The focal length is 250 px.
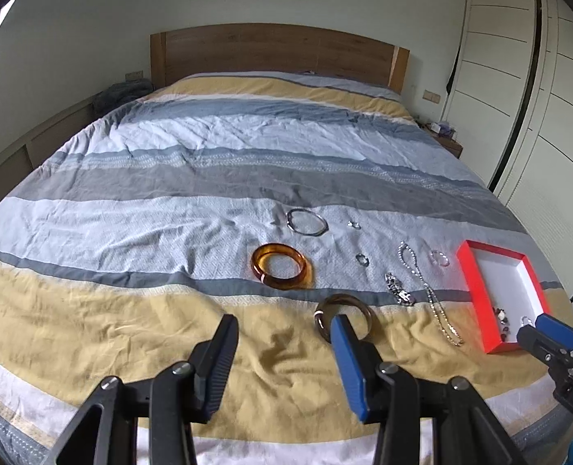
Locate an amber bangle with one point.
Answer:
(282,266)

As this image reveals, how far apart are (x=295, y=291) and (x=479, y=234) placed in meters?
0.450

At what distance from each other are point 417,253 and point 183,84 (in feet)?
4.828

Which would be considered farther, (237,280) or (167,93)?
(167,93)

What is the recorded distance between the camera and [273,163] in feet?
1.874

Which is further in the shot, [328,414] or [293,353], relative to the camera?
[293,353]

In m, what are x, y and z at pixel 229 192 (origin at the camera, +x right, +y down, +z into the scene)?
(-0.105, -0.075, 0.452)

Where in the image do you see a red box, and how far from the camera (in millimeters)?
[474, 290], 313 millimeters

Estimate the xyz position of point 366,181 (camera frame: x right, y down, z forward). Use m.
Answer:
(0.181, -0.118, 0.547)

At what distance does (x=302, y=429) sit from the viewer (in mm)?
178

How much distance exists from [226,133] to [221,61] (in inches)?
46.03

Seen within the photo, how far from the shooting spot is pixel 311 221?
42.0cm

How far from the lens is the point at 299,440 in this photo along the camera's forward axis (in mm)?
171

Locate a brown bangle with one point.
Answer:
(344, 313)

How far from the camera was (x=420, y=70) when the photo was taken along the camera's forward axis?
1478mm

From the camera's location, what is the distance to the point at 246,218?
403 mm

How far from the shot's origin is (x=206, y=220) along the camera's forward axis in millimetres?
387

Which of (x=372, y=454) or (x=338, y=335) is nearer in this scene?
(x=338, y=335)

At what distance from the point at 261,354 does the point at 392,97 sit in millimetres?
1654

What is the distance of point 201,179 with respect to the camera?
1.605 ft
